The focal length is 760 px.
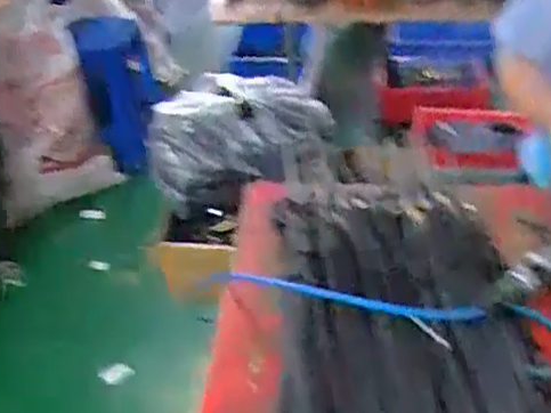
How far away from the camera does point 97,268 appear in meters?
2.30

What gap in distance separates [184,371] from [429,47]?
154.7 centimetres

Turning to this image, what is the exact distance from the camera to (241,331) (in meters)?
1.12

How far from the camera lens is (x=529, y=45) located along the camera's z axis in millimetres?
1333

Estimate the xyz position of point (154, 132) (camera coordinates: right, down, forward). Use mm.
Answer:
(-246, -150, 1543)

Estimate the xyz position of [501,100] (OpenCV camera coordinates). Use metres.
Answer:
(0.746, -0.348, 2.532)

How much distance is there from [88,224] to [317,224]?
4.775 ft

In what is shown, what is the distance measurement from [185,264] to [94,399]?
841mm

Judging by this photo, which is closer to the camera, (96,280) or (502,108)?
(96,280)

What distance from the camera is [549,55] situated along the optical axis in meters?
1.33

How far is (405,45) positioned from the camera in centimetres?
288.0

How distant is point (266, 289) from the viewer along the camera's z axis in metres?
1.06

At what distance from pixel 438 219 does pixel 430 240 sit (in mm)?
32

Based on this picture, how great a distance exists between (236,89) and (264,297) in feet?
1.82

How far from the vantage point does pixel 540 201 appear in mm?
1292

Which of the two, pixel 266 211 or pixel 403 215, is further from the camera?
pixel 266 211

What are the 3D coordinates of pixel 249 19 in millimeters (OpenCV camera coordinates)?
(-85, -606, 2473)

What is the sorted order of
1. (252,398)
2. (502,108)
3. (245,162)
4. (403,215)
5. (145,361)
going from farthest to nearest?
(502,108) > (145,361) > (245,162) > (403,215) > (252,398)

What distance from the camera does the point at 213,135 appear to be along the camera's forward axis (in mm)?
1483

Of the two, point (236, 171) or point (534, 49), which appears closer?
point (534, 49)

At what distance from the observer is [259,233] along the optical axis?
1293 millimetres

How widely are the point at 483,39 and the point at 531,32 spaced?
55.31 inches

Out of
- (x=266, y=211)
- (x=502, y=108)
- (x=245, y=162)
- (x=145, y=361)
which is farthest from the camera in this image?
(x=502, y=108)
